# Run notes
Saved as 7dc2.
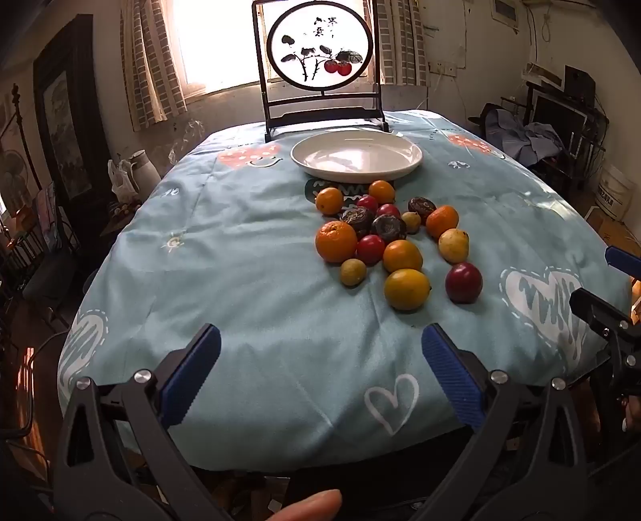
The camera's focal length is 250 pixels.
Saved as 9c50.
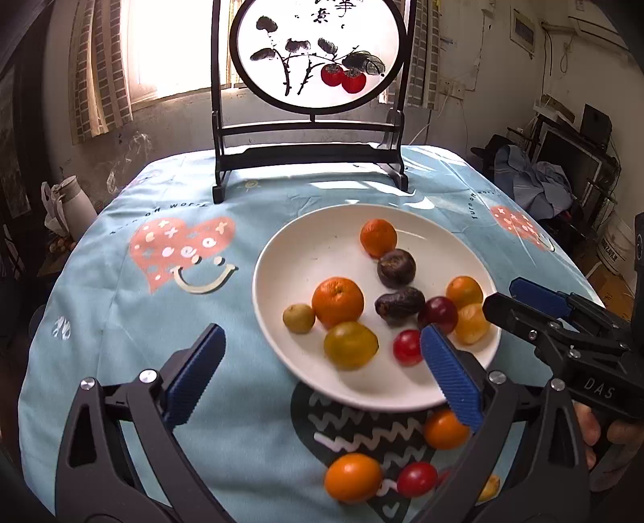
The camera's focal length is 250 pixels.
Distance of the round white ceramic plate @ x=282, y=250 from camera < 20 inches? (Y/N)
Y
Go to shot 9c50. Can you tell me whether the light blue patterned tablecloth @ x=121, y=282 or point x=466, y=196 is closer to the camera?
The light blue patterned tablecloth @ x=121, y=282
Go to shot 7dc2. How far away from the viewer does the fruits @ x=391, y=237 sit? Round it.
10 inches
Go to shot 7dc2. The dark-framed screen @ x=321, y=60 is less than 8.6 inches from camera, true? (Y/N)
N
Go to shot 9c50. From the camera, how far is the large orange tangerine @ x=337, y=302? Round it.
8 inches
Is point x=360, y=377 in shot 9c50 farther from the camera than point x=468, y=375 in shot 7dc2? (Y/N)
Y
